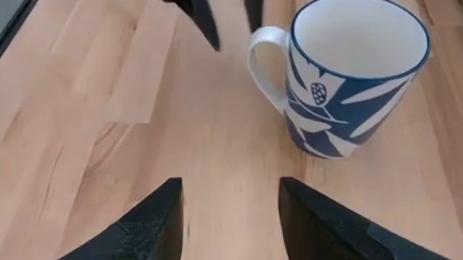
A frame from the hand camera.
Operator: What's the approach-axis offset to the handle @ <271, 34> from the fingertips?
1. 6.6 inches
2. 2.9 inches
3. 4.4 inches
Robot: 1.
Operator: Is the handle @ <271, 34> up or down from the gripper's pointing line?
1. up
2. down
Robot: 1.
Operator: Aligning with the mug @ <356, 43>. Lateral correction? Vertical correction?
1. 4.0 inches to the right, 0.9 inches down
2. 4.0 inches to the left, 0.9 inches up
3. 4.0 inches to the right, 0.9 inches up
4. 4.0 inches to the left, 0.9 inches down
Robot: 3.
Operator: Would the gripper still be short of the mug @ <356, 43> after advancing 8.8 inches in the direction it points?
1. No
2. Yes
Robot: 1.
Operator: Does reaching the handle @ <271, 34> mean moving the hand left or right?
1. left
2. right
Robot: 2.
